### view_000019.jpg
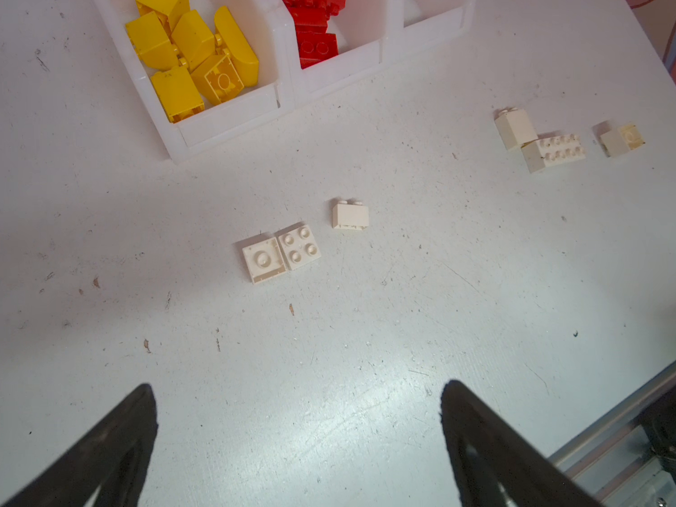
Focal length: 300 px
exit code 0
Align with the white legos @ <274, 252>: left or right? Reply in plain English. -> To grasp the white legos @ <274, 252>, the jaws have to slide left.
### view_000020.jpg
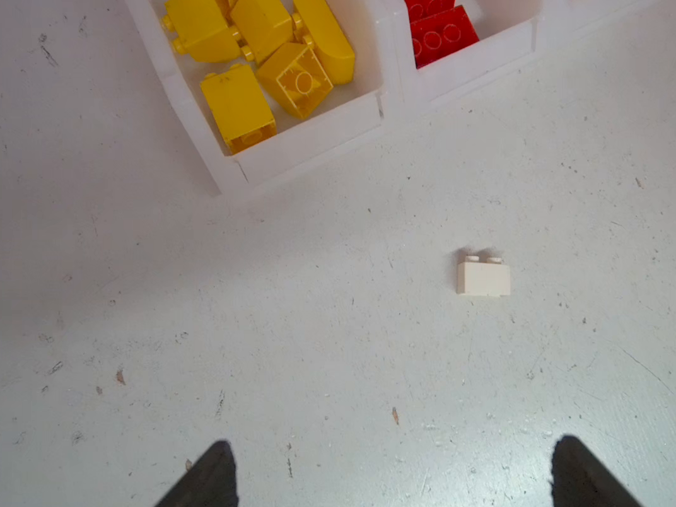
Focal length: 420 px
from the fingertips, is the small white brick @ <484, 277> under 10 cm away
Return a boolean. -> false
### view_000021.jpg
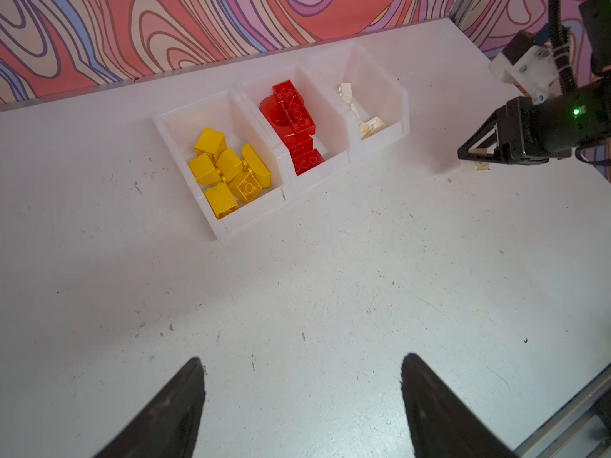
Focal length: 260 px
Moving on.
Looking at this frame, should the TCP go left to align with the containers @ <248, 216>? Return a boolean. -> true
